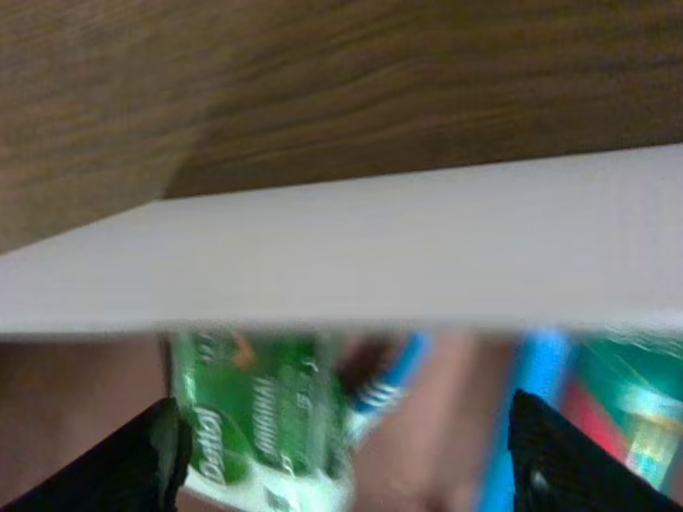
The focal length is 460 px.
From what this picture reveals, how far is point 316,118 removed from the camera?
0.130 meters

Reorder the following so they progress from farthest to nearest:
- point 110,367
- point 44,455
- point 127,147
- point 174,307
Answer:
1. point 127,147
2. point 110,367
3. point 44,455
4. point 174,307

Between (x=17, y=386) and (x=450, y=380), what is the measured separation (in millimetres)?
116

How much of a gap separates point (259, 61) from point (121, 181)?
0.211 feet

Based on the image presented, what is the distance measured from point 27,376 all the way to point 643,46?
0.160 m

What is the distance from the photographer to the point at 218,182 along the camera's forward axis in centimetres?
14.4

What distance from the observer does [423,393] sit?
15.0cm

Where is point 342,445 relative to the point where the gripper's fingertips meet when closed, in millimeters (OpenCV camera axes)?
(3, 20, 37)

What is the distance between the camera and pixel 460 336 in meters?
0.140

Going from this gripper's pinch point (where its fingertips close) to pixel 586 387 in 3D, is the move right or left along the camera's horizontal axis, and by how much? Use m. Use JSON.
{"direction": "right", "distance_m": 0.066}

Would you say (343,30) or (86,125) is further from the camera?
(86,125)

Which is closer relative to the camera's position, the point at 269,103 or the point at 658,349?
the point at 658,349

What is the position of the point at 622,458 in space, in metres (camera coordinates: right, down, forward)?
(0.072, 0.052, 0.120)

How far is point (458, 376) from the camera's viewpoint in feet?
0.475

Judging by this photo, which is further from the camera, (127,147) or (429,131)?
(127,147)

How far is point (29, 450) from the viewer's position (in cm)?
10.2

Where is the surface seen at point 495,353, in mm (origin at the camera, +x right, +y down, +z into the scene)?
(46, 29, 139)

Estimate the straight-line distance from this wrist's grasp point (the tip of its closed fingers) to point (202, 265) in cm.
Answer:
4.4

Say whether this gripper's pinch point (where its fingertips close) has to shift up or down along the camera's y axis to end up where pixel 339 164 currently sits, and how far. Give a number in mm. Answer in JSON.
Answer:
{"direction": "up", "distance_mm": 61}

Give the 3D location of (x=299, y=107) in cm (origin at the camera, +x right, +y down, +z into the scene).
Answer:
(-1.2, -4.2, 13.0)

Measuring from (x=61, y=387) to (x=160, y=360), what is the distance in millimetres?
39

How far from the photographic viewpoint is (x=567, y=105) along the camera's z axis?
0.375 ft

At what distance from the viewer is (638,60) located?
10.8 centimetres

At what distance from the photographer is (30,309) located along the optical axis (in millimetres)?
64

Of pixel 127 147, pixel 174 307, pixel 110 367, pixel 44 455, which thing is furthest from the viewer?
pixel 127 147

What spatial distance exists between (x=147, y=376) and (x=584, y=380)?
0.126 metres

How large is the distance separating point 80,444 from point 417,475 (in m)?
0.108
